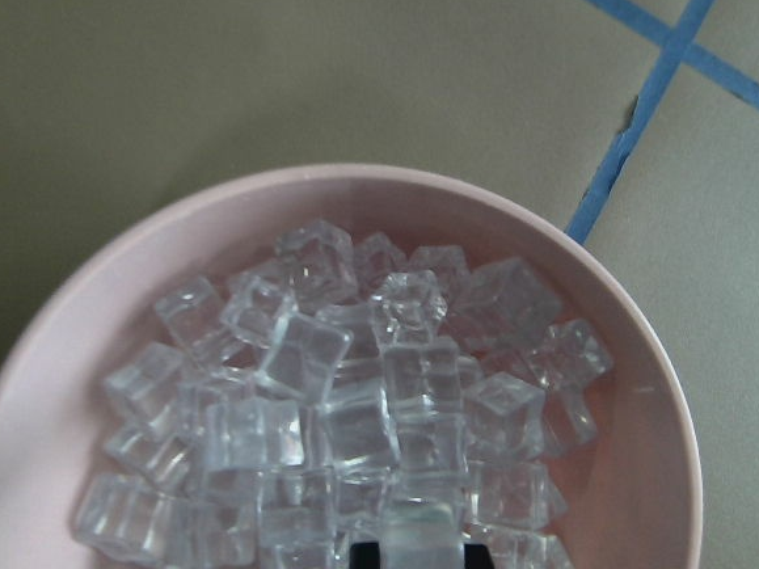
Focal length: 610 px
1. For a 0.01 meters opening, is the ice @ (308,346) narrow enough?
No
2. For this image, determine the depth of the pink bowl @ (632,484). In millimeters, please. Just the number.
197
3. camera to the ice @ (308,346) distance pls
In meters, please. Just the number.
0.19
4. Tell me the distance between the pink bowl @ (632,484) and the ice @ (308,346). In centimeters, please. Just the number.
11
